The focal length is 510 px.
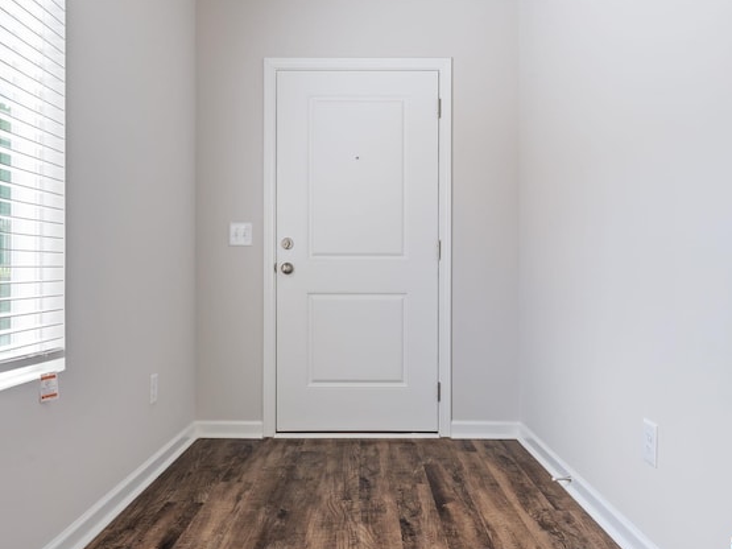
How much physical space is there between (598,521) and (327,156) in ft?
6.72

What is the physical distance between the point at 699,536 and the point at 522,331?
1410 millimetres

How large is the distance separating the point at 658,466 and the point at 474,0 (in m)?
2.39

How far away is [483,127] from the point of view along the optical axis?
2.75 m

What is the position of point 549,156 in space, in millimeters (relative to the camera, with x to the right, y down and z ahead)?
(844, -544, 2349)

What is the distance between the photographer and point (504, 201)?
9.03 ft

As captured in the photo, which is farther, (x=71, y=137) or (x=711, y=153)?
(x=71, y=137)

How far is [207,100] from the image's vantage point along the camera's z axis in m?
2.72

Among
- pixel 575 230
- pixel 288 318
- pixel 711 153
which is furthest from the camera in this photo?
pixel 288 318

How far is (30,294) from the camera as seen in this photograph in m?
1.48

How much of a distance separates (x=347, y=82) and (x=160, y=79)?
0.96 metres

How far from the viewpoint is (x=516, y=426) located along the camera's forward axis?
2.74 meters

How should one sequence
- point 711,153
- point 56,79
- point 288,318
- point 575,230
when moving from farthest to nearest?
point 288,318
point 575,230
point 56,79
point 711,153

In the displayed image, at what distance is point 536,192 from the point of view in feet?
8.24

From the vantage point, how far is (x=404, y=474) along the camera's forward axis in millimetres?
2210

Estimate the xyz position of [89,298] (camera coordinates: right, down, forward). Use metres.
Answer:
(-0.94, 0.08, 1.71)

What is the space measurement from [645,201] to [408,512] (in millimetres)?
1336

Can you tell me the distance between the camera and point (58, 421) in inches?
60.5

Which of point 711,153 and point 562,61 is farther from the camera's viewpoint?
point 562,61

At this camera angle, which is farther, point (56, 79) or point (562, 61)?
point (562, 61)

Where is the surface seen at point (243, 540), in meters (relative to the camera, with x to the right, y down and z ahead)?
(-0.40, 0.87, 1.66)

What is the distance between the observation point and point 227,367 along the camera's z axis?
273 centimetres

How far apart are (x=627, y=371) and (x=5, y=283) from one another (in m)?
1.90
